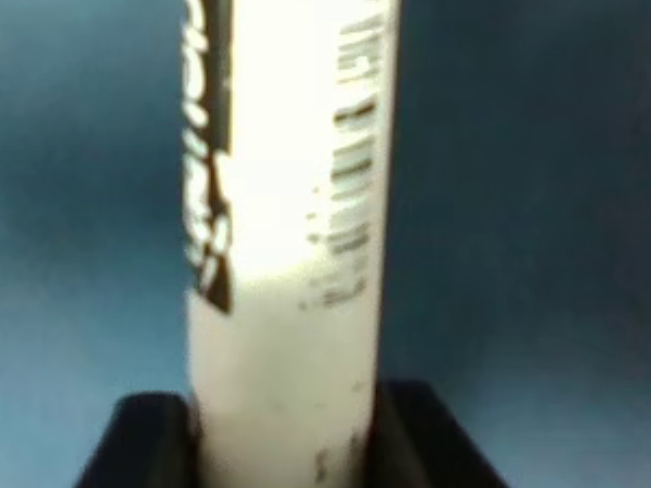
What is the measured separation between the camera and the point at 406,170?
0.136m

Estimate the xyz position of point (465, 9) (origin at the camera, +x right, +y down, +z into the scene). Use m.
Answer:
(0.014, -0.023, 0.130)

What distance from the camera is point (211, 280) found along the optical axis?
0.099 meters

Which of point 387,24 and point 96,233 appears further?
point 96,233

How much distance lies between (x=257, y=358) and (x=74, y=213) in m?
0.046

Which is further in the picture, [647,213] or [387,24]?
[647,213]

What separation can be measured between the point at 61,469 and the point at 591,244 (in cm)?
6.4

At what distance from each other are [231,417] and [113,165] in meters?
0.042

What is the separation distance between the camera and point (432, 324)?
0.469 feet

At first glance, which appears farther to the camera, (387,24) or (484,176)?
(484,176)

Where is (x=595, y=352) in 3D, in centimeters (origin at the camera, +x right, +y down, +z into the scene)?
(2.8, 1.1, 14.4)

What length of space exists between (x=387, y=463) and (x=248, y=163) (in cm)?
2.8

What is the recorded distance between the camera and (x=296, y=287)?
9.7cm

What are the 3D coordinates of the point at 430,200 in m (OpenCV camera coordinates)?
(0.011, -0.004, 0.137)

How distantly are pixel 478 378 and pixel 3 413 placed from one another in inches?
2.10

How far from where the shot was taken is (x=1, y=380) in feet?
0.486

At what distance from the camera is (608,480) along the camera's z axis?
0.492 feet

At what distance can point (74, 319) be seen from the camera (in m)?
0.144

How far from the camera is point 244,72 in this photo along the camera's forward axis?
3.51 inches

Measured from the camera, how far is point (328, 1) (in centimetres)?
8.7

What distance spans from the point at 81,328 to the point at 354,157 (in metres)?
0.061
